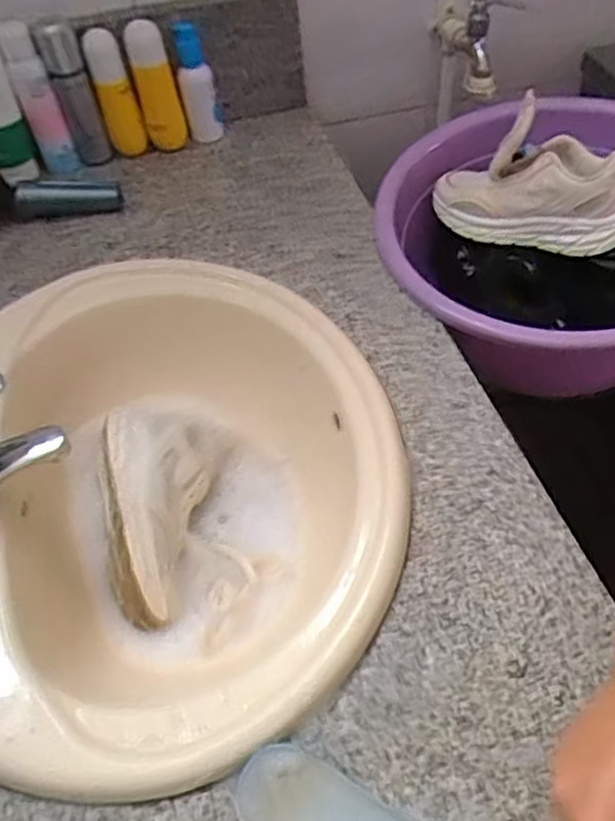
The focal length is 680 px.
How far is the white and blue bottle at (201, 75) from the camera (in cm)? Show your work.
Endpoints: (181, 20), (209, 144)
Real size ≈ 16.5 cm
Apparent size = sqrt((209 - 181)^2 + (144 - 20)^2) = 127 px
Depth = focal length * real size / apparent size = 680 * 16.5 / 127 = 88.3 cm
